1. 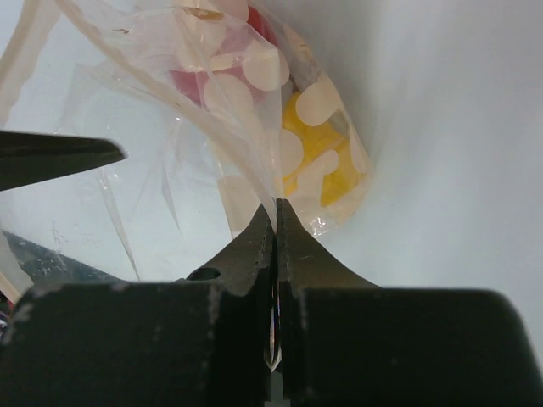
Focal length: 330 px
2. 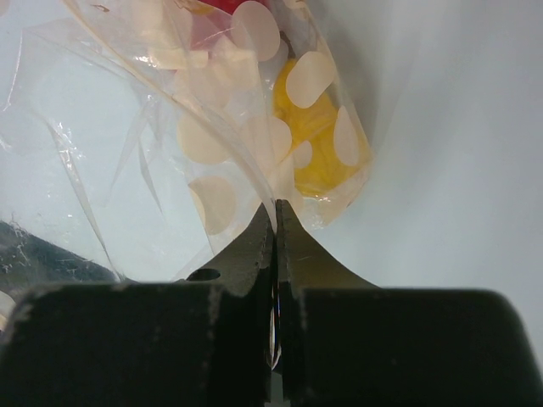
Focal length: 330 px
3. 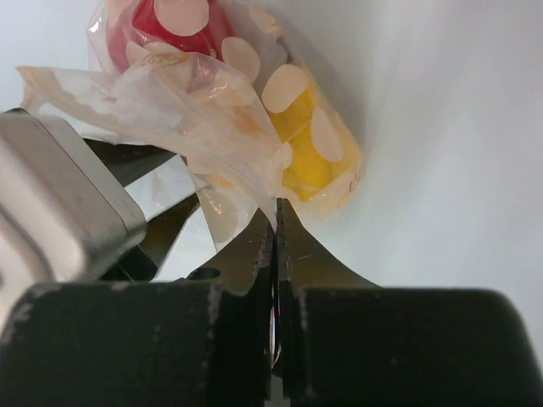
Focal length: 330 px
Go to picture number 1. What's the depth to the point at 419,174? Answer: 25.9 centimetres.
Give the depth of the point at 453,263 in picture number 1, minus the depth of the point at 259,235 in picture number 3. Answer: 15.3 centimetres.
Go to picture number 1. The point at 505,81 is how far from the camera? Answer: 23.2 centimetres.
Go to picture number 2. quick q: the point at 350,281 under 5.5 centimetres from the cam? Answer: No.
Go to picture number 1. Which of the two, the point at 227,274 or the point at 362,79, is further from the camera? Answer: The point at 362,79.
